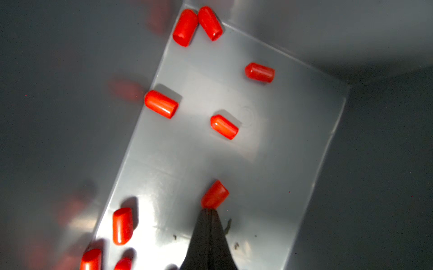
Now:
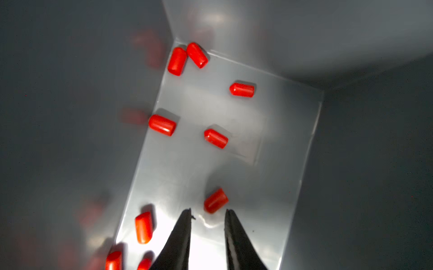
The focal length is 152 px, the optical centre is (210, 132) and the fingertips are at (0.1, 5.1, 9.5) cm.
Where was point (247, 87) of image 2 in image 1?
[266, 71]
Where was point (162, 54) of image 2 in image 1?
[168, 17]
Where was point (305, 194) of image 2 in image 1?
[319, 200]
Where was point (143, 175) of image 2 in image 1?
[133, 162]
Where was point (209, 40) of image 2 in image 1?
[226, 7]
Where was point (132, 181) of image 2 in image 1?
[119, 169]
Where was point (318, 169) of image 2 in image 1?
[338, 173]
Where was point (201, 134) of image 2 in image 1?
[207, 120]
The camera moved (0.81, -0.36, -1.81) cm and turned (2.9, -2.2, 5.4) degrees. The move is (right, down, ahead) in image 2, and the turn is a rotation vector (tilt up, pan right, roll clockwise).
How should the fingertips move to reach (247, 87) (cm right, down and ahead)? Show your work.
In image 1: (266, 71)
Lens distortion: small
With the camera's turn undone = (266, 71) rotated by (-2.9, 2.2, -5.4) degrees = (266, 74)
Shift in x = 266 - 247 = 19 px
Pixels from centre = 266 - 210 = 56 px
Depth = (focal length × move right - pixels from centre × move ahead) / shift = (152 × 0.81 - 56 × (-1.81)) / 19 = (123.12 - (-101.36)) / 19 = 224.48 / 19 = 11.8 cm
Right of the camera ≈ 2.9 cm
Down from the camera ≈ -3.3 cm
From the fingertips = (right, down, depth) - fingertips = (2.9, -3.3, 11.8) - (0.1, 5.1, 9.5) = (2.8, -8.4, 2.3) cm
Would closing now pinch that exact spot? no
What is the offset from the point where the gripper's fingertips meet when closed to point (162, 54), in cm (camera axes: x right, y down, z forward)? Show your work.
In image 1: (168, 17)
Lens distortion: small
With the camera's turn undone = (168, 17) rotated by (-2.9, 2.2, -5.4) degrees = (166, 34)
Shift in y = 34 - 54 = -20 px
Pixels from centre = 34 - 132 = -98 px
Depth = (focal length × move down - pixels from centre × move ahead) / shift = (152 × (-0.36) - (-98) × (-1.81)) / (-20) = (-54.72 - 177.38) / (-20) = -232.1 / (-20) = 11.6 cm
Right of the camera ≈ -3.6 cm
Down from the camera ≈ -5.6 cm
From the fingertips = (right, down, depth) - fingertips = (-3.6, -5.6, 11.6) - (0.1, 5.1, 9.5) = (-3.7, -10.7, 2.1) cm
Would closing now pinch that exact spot? no
